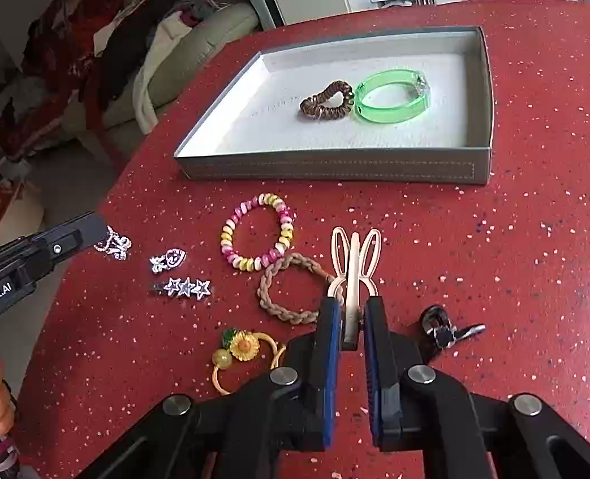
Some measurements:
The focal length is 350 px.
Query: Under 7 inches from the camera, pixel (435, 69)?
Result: No.
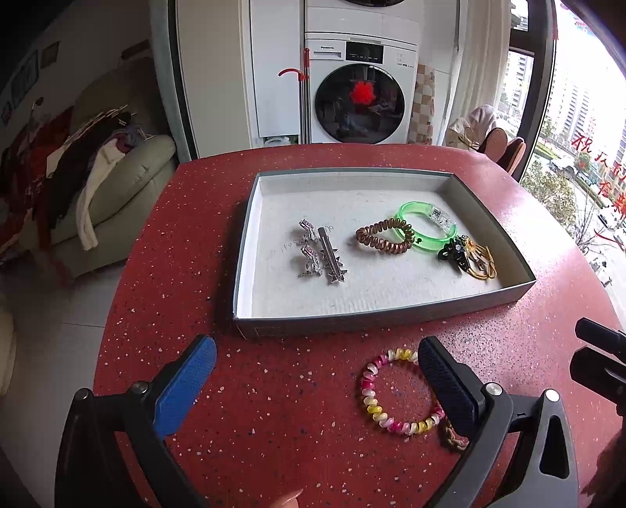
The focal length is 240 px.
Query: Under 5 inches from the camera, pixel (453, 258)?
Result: No.
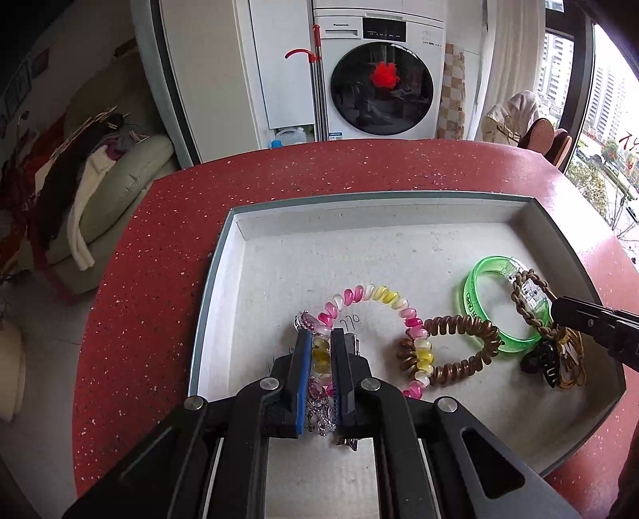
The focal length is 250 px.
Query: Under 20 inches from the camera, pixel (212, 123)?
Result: No.
